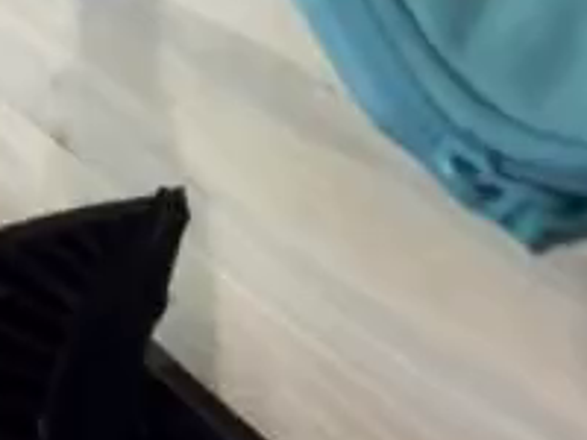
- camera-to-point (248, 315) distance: 0.396 m
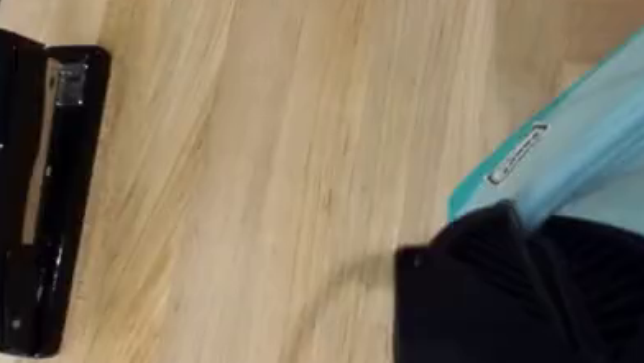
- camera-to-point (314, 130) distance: 0.329 m
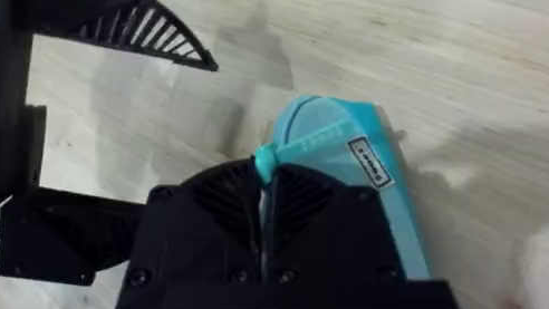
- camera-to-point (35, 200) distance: 0.228 m
